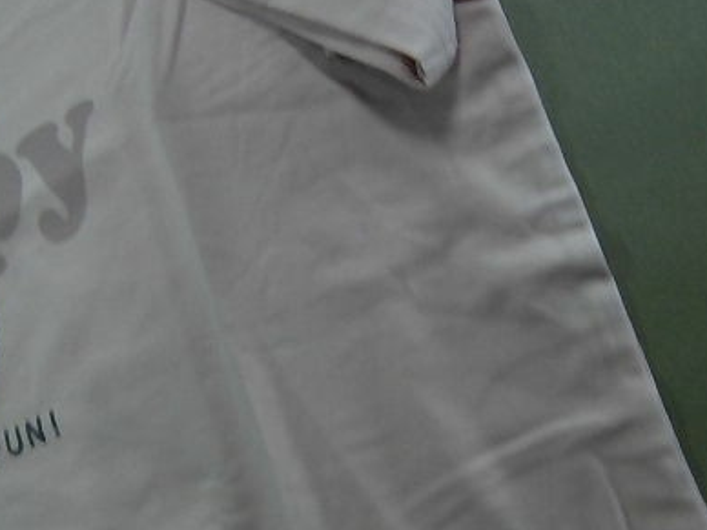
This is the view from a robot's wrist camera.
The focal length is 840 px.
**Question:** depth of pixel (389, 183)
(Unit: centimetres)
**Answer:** 25.6 cm

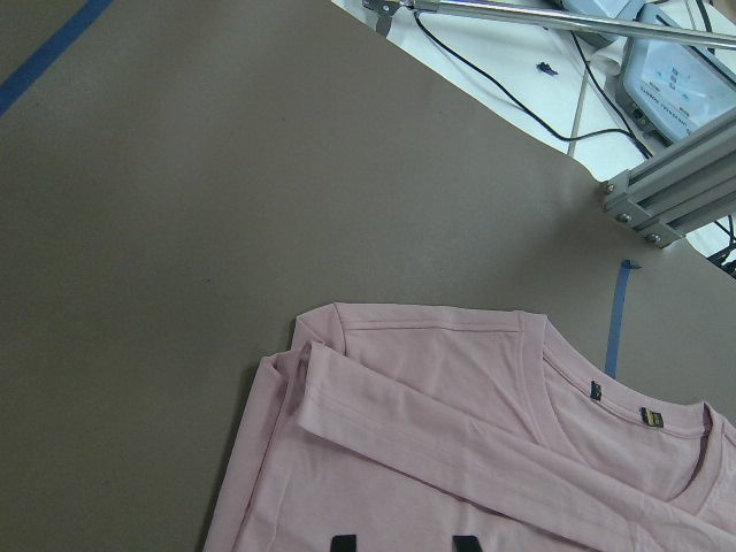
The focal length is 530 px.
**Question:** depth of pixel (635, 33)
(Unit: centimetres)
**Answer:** 64.6 cm

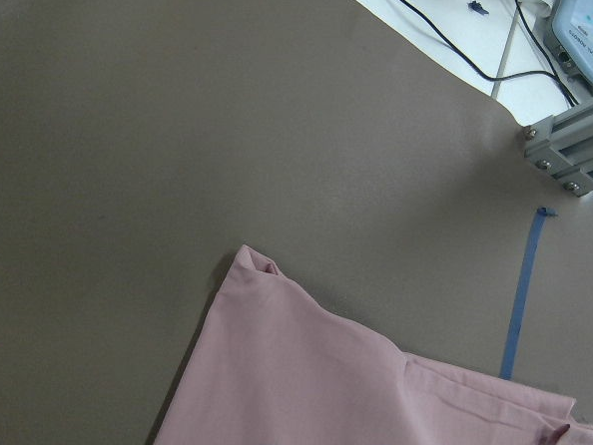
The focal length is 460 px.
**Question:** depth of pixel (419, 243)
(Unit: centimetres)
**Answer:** 30.9 cm

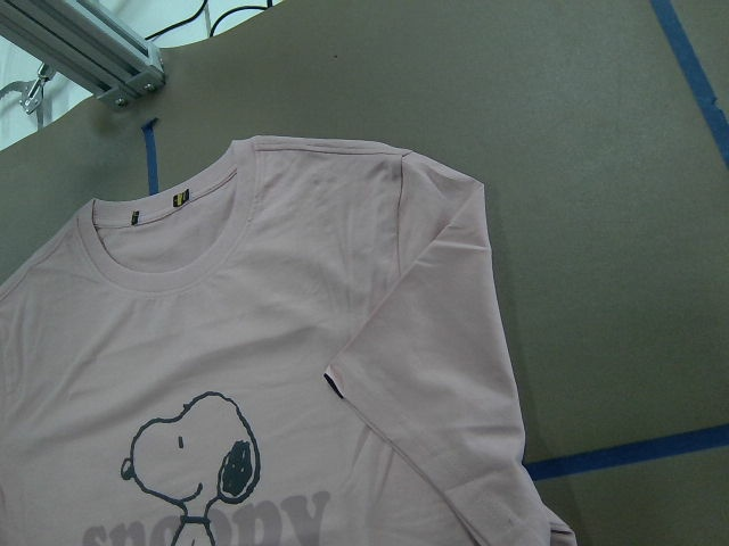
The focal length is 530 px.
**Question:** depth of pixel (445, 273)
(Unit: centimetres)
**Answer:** 33.5 cm

